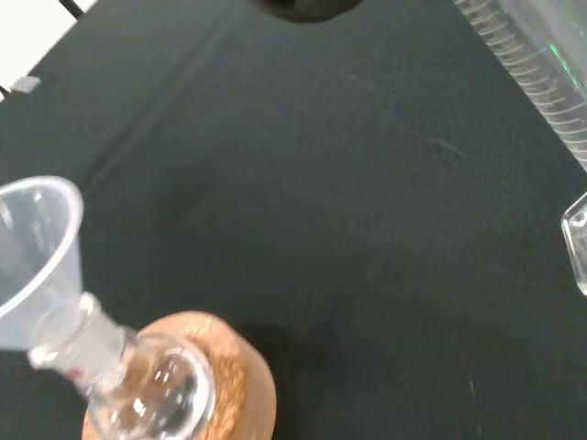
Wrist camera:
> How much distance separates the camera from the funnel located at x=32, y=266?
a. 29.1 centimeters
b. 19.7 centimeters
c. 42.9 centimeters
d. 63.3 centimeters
b. 19.7 centimeters
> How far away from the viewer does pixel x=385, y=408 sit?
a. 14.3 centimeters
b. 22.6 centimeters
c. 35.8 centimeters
b. 22.6 centimeters
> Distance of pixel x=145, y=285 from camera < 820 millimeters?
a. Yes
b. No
a. Yes
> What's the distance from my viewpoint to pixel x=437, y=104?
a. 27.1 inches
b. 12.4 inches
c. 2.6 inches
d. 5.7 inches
b. 12.4 inches
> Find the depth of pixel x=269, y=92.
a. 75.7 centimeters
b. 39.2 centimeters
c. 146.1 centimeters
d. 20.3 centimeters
b. 39.2 centimeters
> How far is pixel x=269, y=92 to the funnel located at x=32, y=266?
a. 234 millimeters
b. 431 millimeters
a. 234 millimeters
